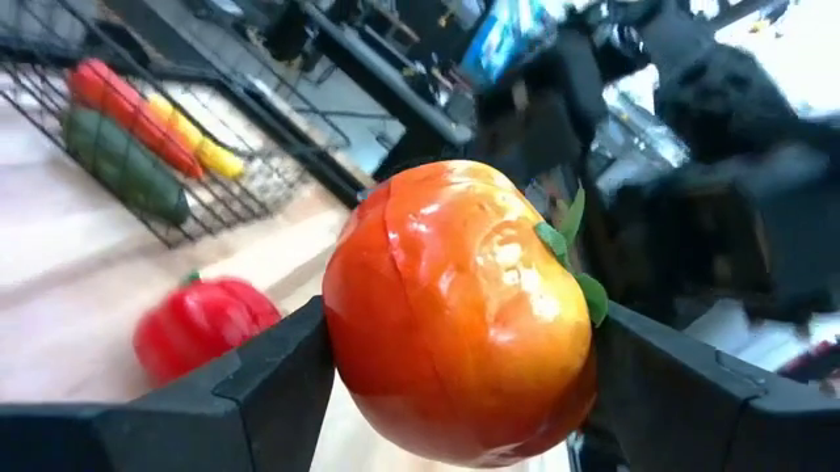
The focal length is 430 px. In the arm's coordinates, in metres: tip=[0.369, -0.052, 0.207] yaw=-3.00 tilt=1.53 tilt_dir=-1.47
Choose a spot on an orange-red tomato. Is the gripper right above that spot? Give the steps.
Orange-red tomato: pixel (456, 303)
Going straight down, the gripper lands at: (463, 313)
Offset right in the image ~ -0.016 m
Offset up in the image ~ -0.025 m (as if seen from straight overhead; perspective puts the point's pixel above the landing spot)
Image right, in the arm's axes = (cos(yaw), sin(yaw)) = (cos(-3.00), sin(-3.00)) = (-0.990, -0.141)
Image up, in the arm's axes = (-sin(yaw), cos(yaw)) = (0.141, -0.990)
Move = offset right * image right + offset up * image up = -0.016 * (-0.990, -0.141) + (-0.025) * (0.141, -0.990) = (0.012, 0.027) m
Goal = tip + move = (0.369, -0.052) + (0.012, 0.027) = (0.381, -0.025) m
Length of the move = sqrt(0.012**2 + 0.027**2) = 0.030 m
Lined up (within 0.02 m)? 0.030 >= 0.02, so no
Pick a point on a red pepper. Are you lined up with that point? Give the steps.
Red pepper: pixel (217, 312)
Going straight down, the gripper lands at: (463, 313)
Offset right in the image ~ -0.049 m
Offset up in the image ~ 0.120 m
Image right, in the arm's axes = (cos(yaw), sin(yaw)) = (cos(-3.00), sin(-3.00)) = (-0.990, -0.141)
Image up, in the arm's axes = (-sin(yaw), cos(yaw)) = (0.141, -0.990)
Move = offset right * image right + offset up * image up = -0.049 * (-0.990, -0.141) + 0.120 * (0.141, -0.990) = (0.065, -0.112) m
Goal = tip + move = (0.369, -0.052) + (0.065, -0.112) = (0.434, -0.164) m
Length of the move = sqrt(0.065**2 + (-0.112)**2) = 0.129 m
Lined up (within 0.02 m)? 0.129 >= 0.02, so no
